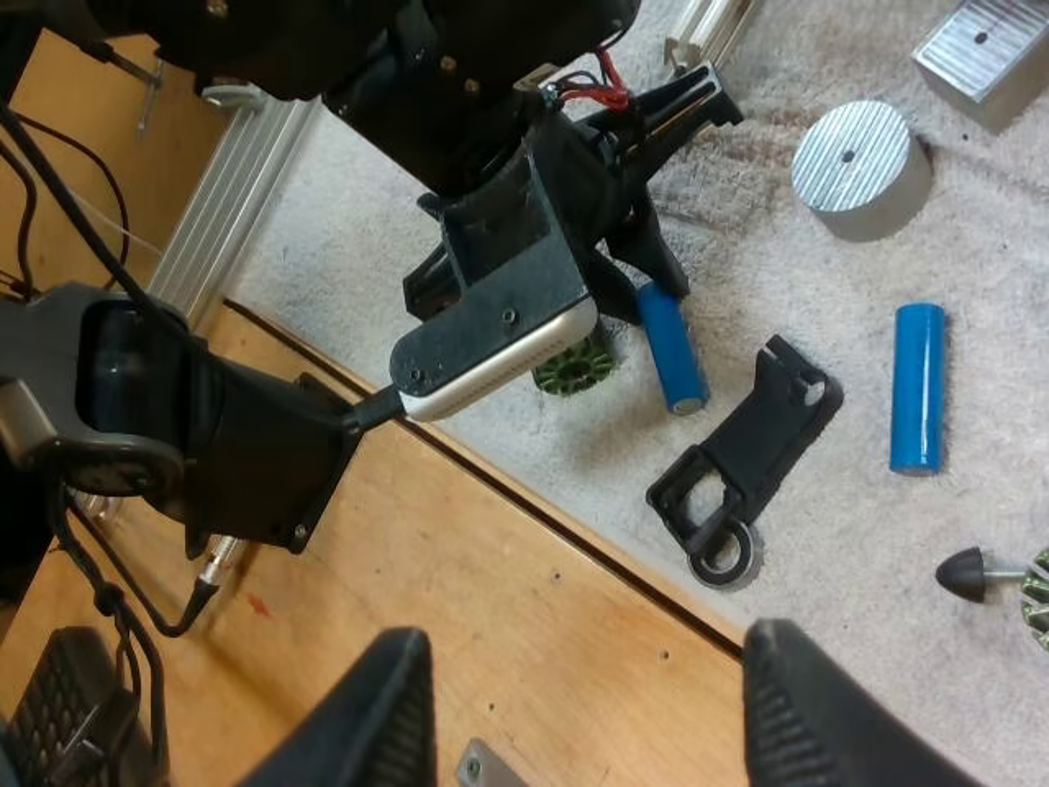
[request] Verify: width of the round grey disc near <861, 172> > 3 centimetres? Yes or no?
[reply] yes
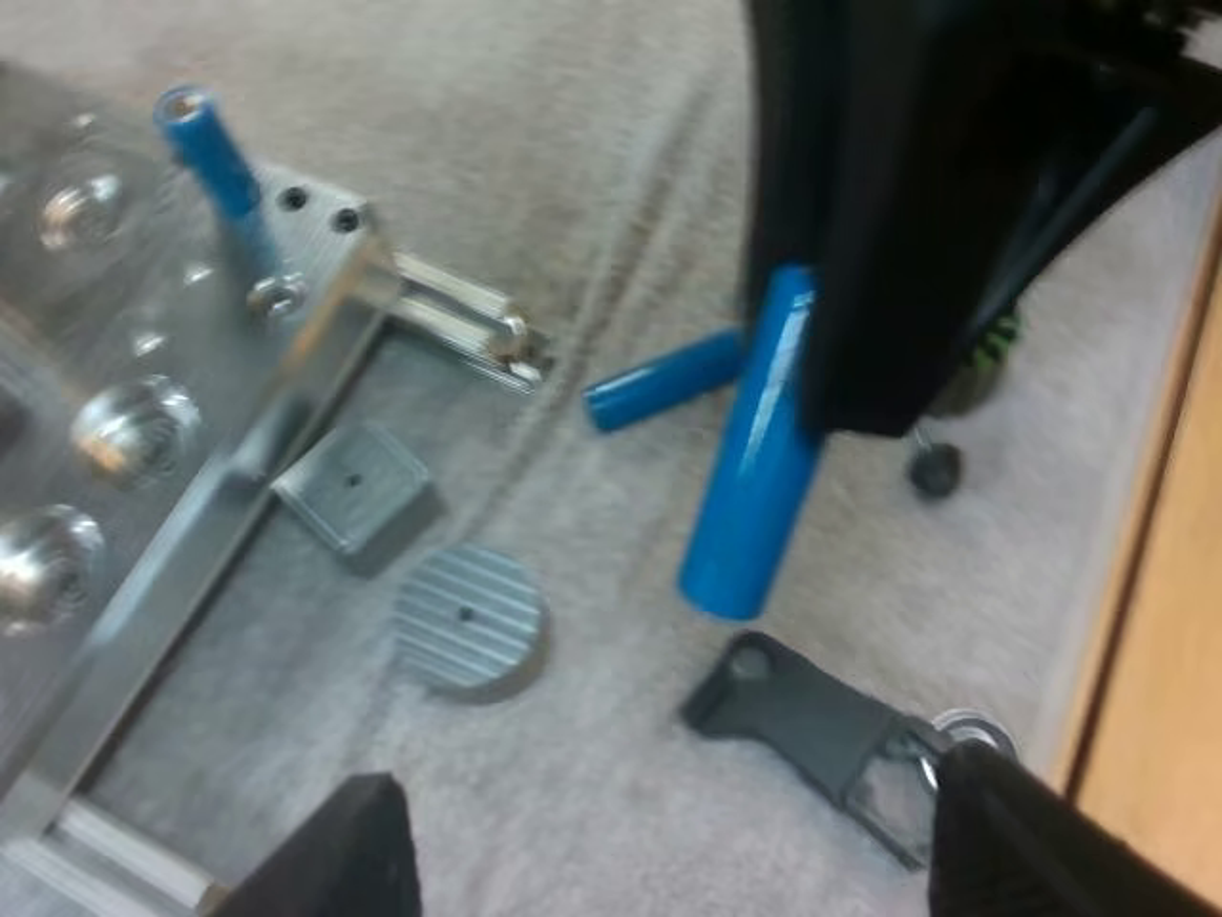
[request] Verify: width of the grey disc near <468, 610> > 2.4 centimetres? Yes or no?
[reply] yes
